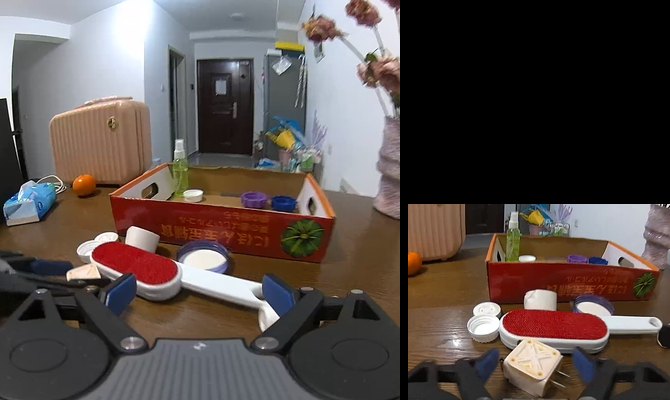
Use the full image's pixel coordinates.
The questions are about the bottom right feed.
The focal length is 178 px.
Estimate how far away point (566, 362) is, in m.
0.19
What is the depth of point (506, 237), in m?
0.42
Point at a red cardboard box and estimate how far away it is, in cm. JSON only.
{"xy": [570, 285], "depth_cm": 27.6}
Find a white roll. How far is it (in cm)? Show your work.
Location: (540, 299)
Endpoints: (524, 298), (556, 300)
Size in the image = √((556 - 524)² + (300 - 298)²) = 32 px
Actual size ≈ 4.3 cm
Depth = focal length · actual size / size in the image = 178 · 4.3 / 32 = 23.9 cm
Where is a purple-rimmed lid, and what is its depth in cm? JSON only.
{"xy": [593, 306], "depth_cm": 28.5}
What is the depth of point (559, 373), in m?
0.18
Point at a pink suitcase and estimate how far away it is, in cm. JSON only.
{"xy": [415, 220], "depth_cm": 34.3}
